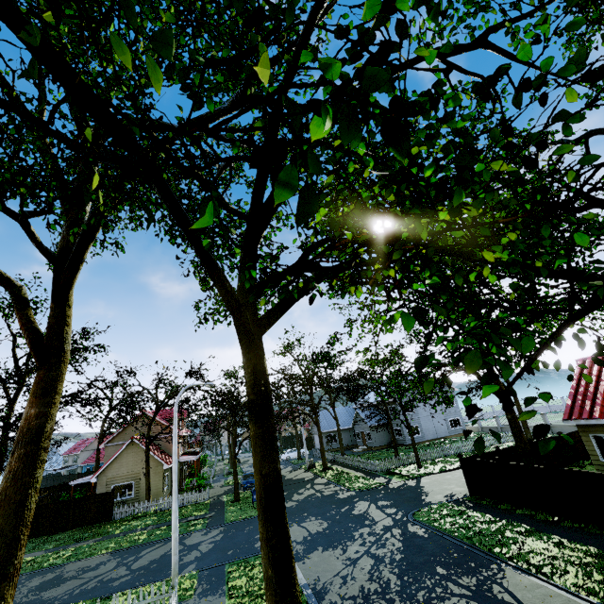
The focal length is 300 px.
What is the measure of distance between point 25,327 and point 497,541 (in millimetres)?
20614

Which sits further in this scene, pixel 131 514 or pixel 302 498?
pixel 131 514

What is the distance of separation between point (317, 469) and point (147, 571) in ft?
79.6

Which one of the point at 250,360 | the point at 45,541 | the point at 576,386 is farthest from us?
the point at 45,541

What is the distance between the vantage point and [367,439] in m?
45.1

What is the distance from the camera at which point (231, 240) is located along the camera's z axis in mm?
4180

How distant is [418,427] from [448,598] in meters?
35.4

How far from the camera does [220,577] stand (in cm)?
1334

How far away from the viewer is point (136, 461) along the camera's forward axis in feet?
102

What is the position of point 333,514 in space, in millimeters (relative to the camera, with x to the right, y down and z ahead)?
(2014, 13554, 19234)

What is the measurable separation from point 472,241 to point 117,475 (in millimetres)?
37999

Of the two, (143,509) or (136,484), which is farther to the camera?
(136,484)

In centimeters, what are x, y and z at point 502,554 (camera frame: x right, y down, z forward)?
(769, 969, 1159)

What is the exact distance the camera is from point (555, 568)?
400 inches

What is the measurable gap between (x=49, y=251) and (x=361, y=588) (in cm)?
1736

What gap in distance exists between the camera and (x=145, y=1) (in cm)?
627

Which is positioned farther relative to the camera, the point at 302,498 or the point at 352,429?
the point at 352,429

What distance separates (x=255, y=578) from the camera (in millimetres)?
12664

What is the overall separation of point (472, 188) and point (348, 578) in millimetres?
14377

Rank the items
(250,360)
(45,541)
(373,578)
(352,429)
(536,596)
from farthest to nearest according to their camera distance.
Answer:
(352,429)
(45,541)
(373,578)
(536,596)
(250,360)

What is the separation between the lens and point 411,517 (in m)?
16.7

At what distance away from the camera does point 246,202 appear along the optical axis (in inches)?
628

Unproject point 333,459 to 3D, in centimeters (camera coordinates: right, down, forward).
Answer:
(419, 2083, 4003)
